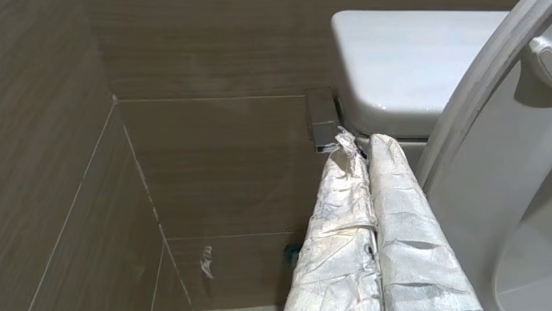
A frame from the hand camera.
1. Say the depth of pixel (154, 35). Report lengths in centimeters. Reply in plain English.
Roughly 52.8 cm from the viewpoint.
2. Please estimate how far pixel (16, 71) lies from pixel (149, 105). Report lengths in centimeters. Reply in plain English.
My estimate is 21.0 cm.
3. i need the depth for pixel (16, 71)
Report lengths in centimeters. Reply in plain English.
39.2 cm from the camera.
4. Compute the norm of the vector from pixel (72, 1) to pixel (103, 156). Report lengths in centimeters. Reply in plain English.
18.5 cm
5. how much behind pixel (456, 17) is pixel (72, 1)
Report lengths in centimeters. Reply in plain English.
Looks like 9.5 cm.
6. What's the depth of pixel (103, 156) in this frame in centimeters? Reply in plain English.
Pixel (103, 156) sits about 56.9 cm away.
